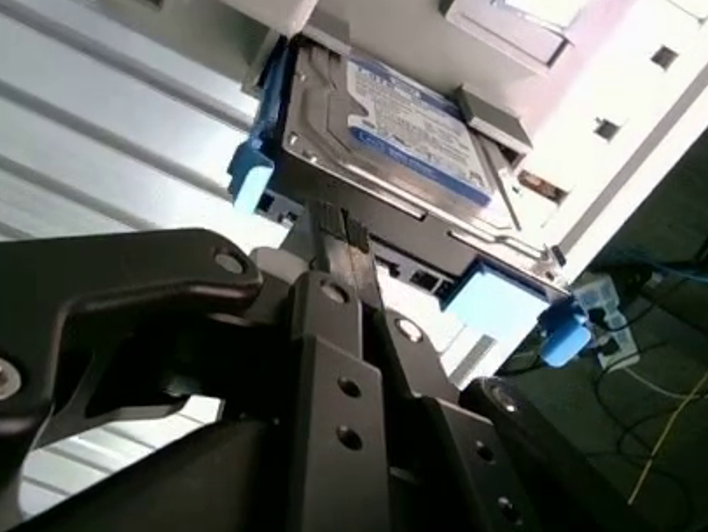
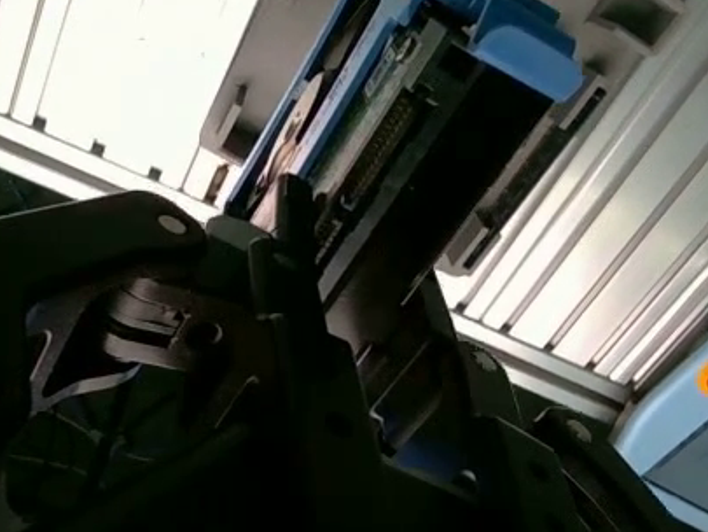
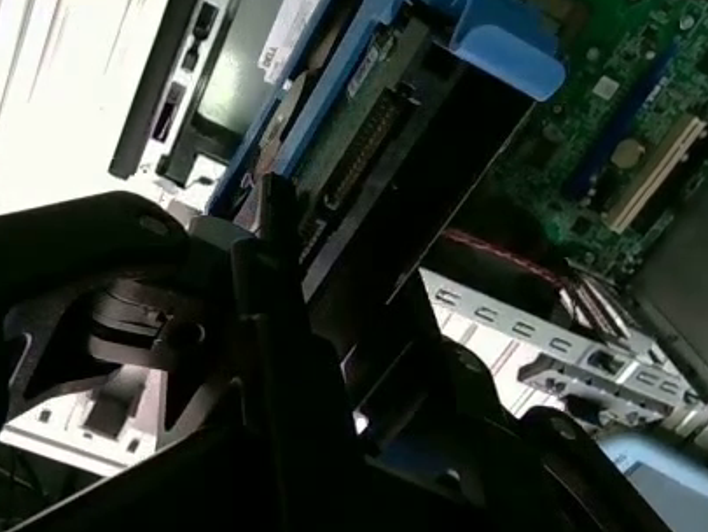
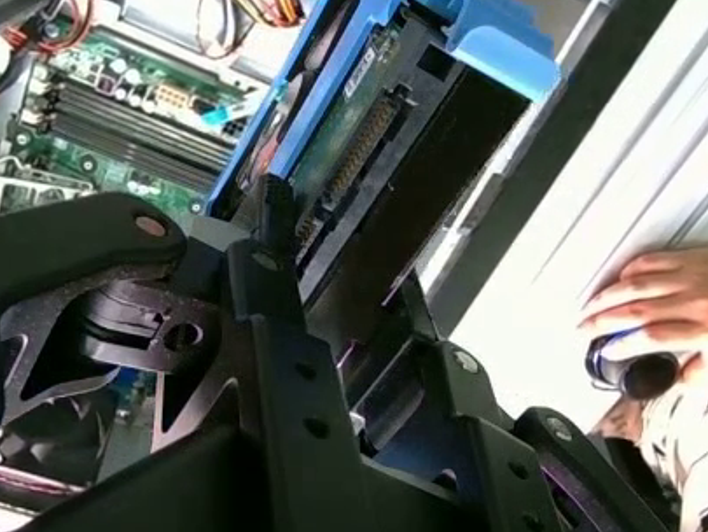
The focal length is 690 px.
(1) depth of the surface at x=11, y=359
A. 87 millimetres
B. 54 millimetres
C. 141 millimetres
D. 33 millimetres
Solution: A
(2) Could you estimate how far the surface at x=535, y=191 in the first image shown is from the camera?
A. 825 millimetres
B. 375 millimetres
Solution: B
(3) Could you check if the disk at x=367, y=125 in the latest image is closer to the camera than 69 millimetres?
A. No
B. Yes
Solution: A
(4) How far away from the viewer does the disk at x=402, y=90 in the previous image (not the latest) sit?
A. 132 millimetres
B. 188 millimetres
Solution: A
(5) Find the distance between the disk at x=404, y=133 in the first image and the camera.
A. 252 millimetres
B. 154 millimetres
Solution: A
